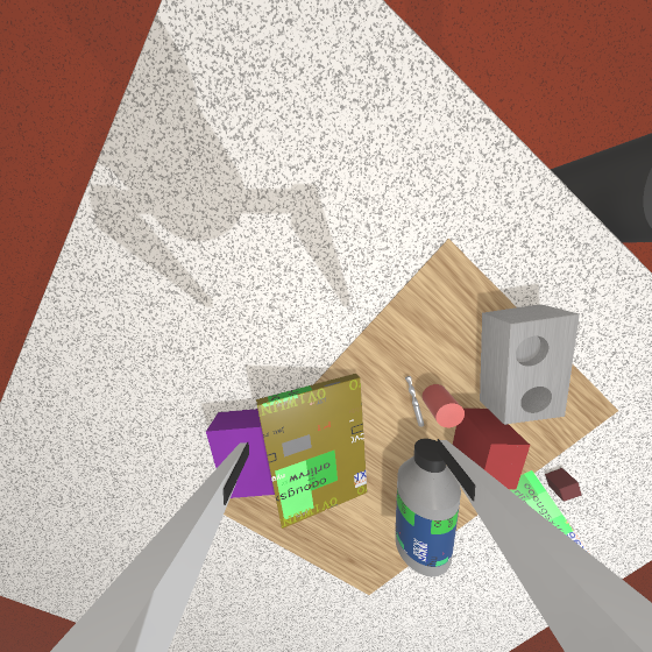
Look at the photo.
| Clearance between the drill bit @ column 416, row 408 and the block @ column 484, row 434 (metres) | 0.037 meters |
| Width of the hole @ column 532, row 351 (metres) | 0.027 meters |
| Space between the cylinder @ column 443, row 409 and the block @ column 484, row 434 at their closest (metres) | 0.020 meters |
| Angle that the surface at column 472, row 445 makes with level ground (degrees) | 90° |
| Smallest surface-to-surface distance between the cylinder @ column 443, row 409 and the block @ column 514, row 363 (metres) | 0.034 meters |
